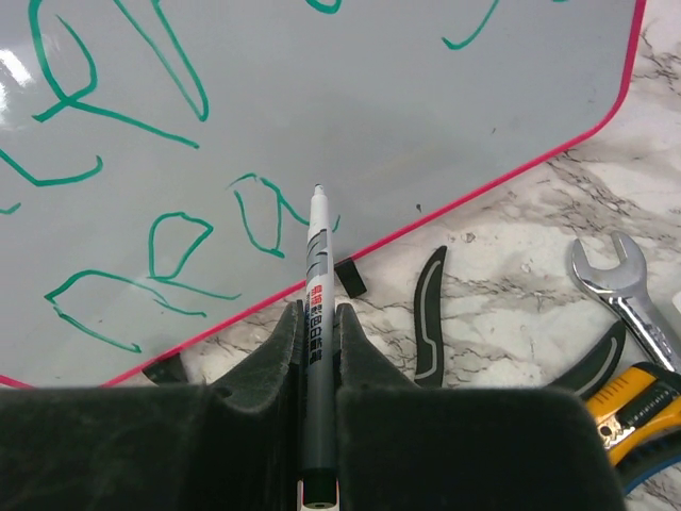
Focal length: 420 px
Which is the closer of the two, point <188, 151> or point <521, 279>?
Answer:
point <188, 151>
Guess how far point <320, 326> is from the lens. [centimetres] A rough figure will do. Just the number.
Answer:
13
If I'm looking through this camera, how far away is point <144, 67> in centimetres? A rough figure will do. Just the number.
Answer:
16
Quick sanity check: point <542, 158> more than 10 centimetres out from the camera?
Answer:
Yes.
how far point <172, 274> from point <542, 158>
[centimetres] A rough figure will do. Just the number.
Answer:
24
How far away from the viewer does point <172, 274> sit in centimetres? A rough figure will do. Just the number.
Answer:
24
